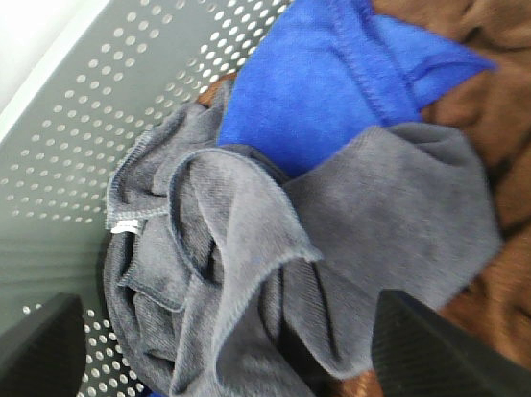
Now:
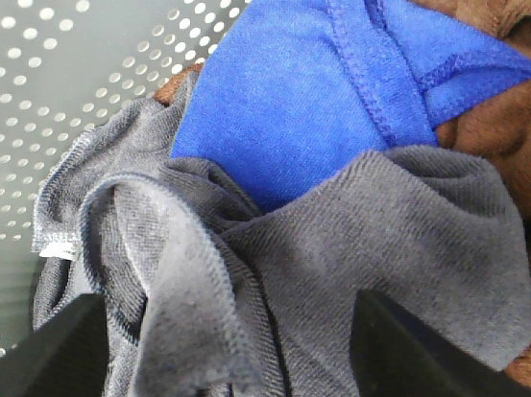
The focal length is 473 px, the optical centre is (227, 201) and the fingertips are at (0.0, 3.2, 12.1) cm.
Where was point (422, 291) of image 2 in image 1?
[417, 218]
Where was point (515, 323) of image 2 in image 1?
[483, 238]
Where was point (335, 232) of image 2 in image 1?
[354, 181]
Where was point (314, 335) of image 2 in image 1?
[343, 258]
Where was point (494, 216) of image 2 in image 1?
[464, 165]
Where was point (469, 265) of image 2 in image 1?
[448, 199]
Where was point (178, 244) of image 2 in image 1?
[247, 192]
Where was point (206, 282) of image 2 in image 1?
[275, 208]
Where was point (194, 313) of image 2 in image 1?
[269, 228]
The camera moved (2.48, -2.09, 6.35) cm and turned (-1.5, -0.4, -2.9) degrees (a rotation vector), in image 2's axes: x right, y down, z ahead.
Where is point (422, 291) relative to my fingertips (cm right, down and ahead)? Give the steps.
In image 1: (417, 218)
Lens distortion: small
Without the rotation = (417, 218) rotated by (1.5, 0.4, 2.9) degrees = (420, 215)
Disparity in y = 215 − 291 = -76 px
Pixels from centre = 215 − 201 = 14 px
Depth = (focal length × move down − pixels from centre × move ahead) ÷ disparity = (473 × (-2.09) − 14 × 6.35) ÷ (-76) = (-988.57 − 88.9) ÷ (-76) = -1077.47 ÷ (-76) = 14.2 cm
Right of the camera = (x − centre x) × depth ÷ focal length = (422 − 227) × 14.2 ÷ 473 = 5.9 cm
Down from the camera = (y − centre y) × depth ÷ focal length = (291 − 201) × 14.2 ÷ 473 = 2.7 cm
Offset = (right, down, depth) − fingertips = (5.9, 2.7, 14.2) − (0.0, 3.2, 12.1) = (5.9, -0.5, 2.1) cm
Between the fingers? no
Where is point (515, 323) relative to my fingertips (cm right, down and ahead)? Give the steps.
In image 1: (483, 238)
Lens distortion: small
Without the rotation = (483, 238) rotated by (1.5, 0.4, 2.9) degrees = (485, 239)
Disparity in y = 239 − 323 = -84 px
Pixels from centre = 239 − 201 = 38 px
Depth = (focal length × move down − pixels from centre × move ahead) ÷ disparity = (473 × (-2.09) − 38 × 6.35) ÷ (-84) = (-988.57 − 241.3) ÷ (-84) = -1229.87 ÷ (-84) = 14.6 cm
Right of the camera = (x − centre x) × depth ÷ focal length = (515 − 227) × 14.6 ÷ 473 = 8.9 cm
Down from the camera = (y − centre y) × depth ÷ focal length = (323 − 201) × 14.6 ÷ 473 = 3.8 cm
Offset = (right, down, depth) − fingertips = (8.9, 3.8, 14.6) − (0.0, 3.2, 12.1) = (8.9, 0.6, 2.5) cm
Between the fingers? no
